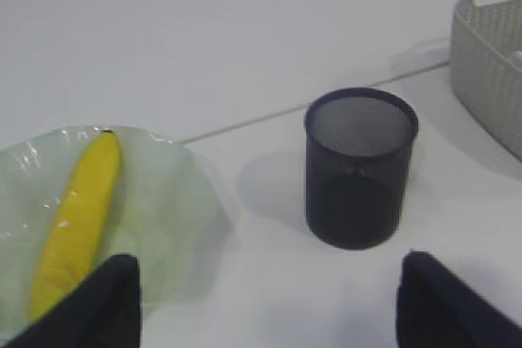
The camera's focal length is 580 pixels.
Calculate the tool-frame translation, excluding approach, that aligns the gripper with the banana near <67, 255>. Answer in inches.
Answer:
5.6 inches left and 6.1 inches down
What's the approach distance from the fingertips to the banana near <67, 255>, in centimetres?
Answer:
25.9 centimetres
